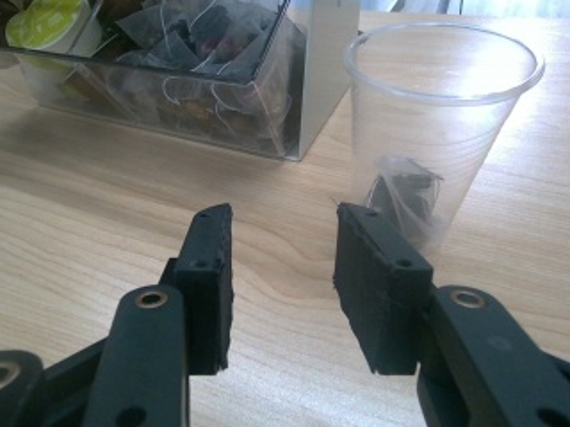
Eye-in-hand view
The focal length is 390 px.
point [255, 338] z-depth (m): 0.172
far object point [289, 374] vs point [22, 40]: point [22, 40]
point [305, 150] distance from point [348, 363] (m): 0.146
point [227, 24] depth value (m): 0.252
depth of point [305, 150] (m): 0.264
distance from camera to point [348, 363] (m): 0.163
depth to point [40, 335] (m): 0.174
